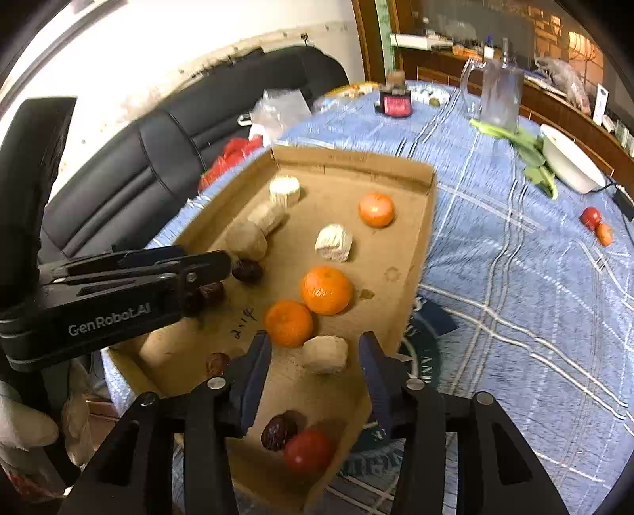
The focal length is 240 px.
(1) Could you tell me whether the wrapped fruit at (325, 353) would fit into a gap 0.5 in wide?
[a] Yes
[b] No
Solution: [b] No
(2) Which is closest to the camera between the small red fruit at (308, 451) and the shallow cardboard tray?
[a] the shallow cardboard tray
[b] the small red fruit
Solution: [b] the small red fruit
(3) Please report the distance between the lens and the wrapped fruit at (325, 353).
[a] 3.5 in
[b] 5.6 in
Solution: [b] 5.6 in
